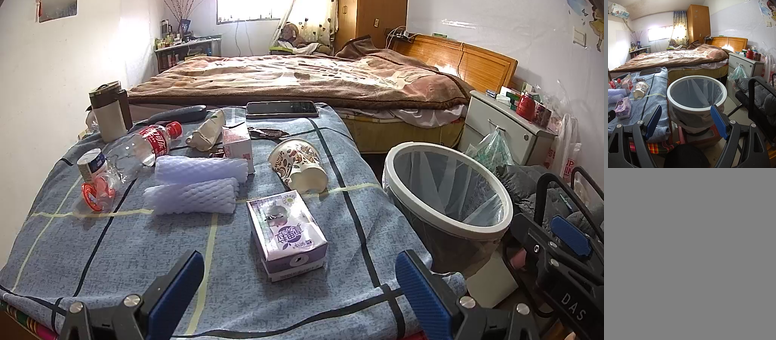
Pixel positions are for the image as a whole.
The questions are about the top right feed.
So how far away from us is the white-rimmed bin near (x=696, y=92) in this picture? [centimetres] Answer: 44.4 centimetres, roughly.
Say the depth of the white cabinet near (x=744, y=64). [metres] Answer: Close to 0.668 metres.
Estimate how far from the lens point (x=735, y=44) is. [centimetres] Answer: It's about 111.6 centimetres away.
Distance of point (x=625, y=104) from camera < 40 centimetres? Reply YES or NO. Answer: YES
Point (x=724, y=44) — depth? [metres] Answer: It's roughly 1.420 metres from the lens.
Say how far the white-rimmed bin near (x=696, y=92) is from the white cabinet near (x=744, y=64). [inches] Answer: My estimate is 24.0 inches.
